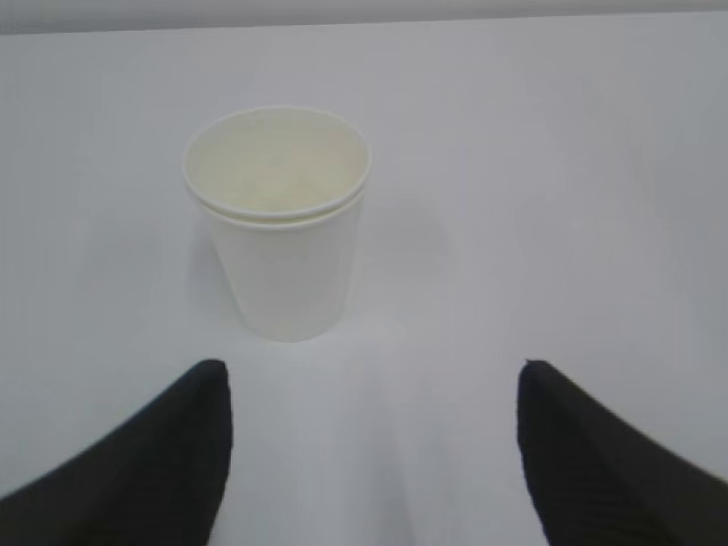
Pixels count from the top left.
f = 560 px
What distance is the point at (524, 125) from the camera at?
about 41.7 cm
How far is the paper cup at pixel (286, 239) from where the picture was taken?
about 21.9 cm
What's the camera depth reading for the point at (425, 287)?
about 30.3 cm
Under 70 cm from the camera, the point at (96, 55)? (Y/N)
Y
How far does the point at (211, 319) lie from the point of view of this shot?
about 28.4 cm
